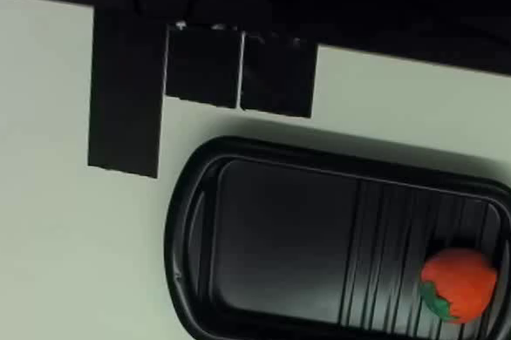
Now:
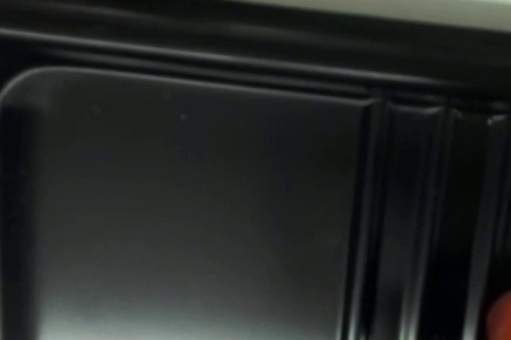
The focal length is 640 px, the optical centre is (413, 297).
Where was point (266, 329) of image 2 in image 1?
[319, 261]
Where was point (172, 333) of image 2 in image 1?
[282, 261]
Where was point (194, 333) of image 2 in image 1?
[291, 262]
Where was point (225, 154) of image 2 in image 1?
[308, 195]
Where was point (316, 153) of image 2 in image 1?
[342, 196]
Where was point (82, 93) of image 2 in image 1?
[256, 170]
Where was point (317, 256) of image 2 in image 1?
[341, 234]
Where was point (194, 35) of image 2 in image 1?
[305, 162]
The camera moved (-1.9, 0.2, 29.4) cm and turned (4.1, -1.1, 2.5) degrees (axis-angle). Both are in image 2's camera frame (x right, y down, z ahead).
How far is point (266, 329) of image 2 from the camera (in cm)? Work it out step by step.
Same point in image 1: (319, 261)
Lens distortion: small
With the camera's turn undone = (319, 261) rotated by (-4.1, 1.1, -2.5) degrees = (331, 311)
Shift in x = 331 - 266 = 65 px
Pixels from centre = 331 - 413 = -82 px
Depth = (focal length * move right - pixels from centre * move ahead) / shift = (640 * (-1.9) - (-82) * 29.4) / 65 = (-1216 - (-2410.8)) / 65 = 1194.8 / 65 = 18.4 cm
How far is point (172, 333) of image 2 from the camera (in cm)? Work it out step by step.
Same point in image 1: (282, 261)
Lens distortion: small
With the camera's turn undone = (282, 261) rotated by (-4.1, 1.1, -2.5) degrees = (294, 312)
Shift in x = 294 - 172 = 122 px
Pixels from centre = 294 - 413 = -119 px
Depth = (focal length * move right - pixels from centre * move ahead) / shift = (640 * (-1.9) - (-119) * 29.4) / 122 = (-1216 - (-3498.6)) / 122 = 2282.6 / 122 = 18.7 cm
